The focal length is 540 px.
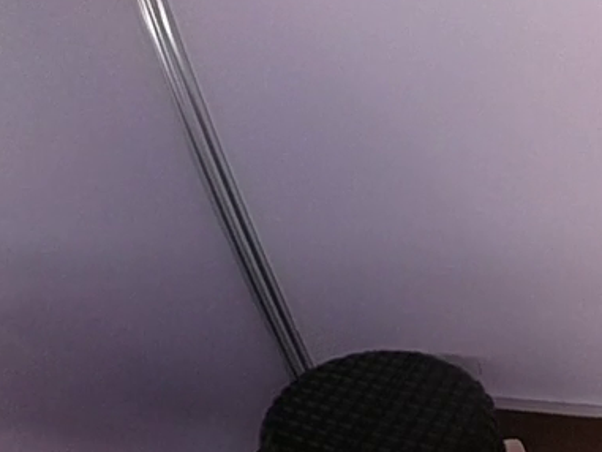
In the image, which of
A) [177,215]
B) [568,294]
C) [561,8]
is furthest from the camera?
[177,215]

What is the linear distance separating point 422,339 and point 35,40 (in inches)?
24.26

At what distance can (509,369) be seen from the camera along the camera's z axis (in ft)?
1.986

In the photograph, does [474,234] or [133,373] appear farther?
[133,373]

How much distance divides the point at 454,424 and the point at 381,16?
0.507 meters

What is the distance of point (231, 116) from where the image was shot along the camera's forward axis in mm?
706

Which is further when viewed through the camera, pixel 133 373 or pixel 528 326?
pixel 133 373

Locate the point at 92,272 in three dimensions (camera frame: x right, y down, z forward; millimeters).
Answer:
(-253, 51, 615)

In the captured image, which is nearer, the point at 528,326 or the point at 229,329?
the point at 528,326

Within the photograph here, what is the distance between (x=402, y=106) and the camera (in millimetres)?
547

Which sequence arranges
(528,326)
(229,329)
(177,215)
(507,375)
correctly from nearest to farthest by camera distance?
1. (528,326)
2. (507,375)
3. (177,215)
4. (229,329)

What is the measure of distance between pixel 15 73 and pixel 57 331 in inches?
11.76

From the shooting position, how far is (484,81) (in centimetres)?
47.8

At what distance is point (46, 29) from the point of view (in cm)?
58.0

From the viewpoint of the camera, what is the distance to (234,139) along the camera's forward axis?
0.723 meters

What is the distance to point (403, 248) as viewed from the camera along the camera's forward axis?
0.628 metres

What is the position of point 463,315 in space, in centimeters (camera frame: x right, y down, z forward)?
(19.4, 10.6, 61.6)

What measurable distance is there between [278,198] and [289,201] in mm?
19

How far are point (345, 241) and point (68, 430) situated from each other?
0.416 meters

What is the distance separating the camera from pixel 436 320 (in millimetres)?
645

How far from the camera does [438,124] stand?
0.530m

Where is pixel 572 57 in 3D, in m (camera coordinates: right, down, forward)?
(0.232, -0.154, 0.414)

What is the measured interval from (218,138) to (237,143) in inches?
1.44
